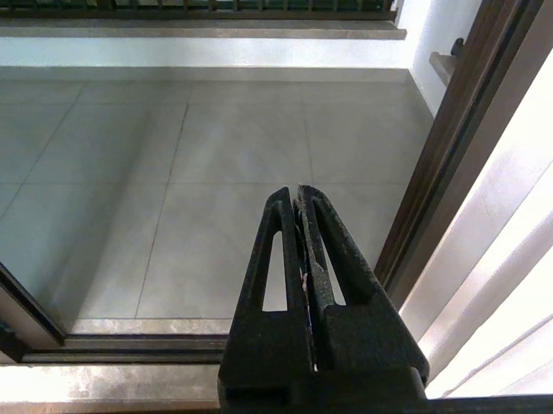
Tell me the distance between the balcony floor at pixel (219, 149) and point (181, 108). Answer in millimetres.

About 342 mm apart.

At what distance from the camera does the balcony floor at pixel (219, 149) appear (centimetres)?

Somewhere near 159.0 cm.

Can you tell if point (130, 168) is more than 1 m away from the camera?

yep

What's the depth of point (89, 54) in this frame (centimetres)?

It's 182.7 cm away.

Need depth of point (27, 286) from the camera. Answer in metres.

Maybe 1.135 m.

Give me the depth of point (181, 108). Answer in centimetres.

Close to 175.4 cm.

